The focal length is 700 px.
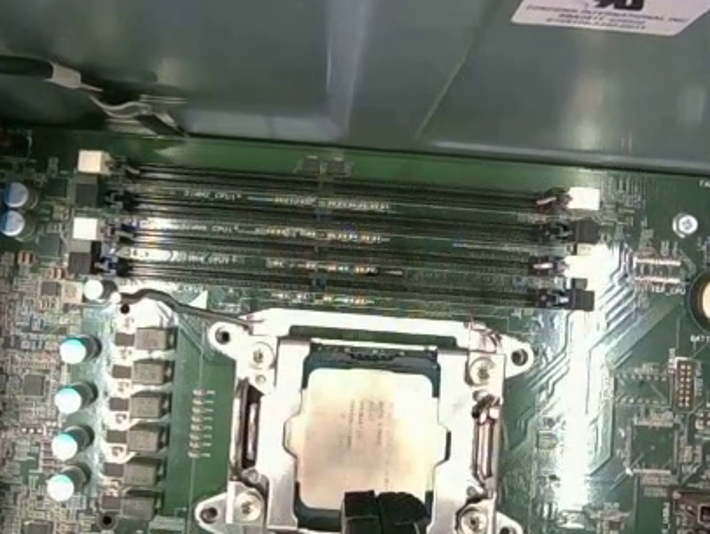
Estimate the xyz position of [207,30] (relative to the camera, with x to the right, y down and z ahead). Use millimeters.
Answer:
(-31, -49, 143)

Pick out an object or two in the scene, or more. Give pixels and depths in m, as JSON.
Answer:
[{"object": "green motherboard", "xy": [27, 358], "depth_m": 0.216}, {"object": "cpu cover", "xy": [488, 435], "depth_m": 0.215}]

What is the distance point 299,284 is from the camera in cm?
22.0

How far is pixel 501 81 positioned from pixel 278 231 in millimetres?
90

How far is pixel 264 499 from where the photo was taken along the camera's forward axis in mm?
213

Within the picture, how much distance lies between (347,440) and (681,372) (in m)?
0.110

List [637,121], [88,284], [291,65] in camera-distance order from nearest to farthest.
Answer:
[291,65], [637,121], [88,284]

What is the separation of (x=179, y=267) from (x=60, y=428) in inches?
2.47

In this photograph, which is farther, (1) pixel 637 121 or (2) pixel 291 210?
(2) pixel 291 210

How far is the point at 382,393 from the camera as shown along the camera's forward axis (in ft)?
0.699

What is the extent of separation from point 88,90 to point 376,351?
0.370 feet

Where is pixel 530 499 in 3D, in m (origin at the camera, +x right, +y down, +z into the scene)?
(0.056, 0.074, 0.222)

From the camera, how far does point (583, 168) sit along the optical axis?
0.226 metres

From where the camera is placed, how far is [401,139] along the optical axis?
0.211 metres

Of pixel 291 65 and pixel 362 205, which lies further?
pixel 362 205

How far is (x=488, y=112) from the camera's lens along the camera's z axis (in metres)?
0.183

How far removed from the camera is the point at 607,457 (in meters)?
0.224

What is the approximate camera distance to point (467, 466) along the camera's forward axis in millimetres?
215
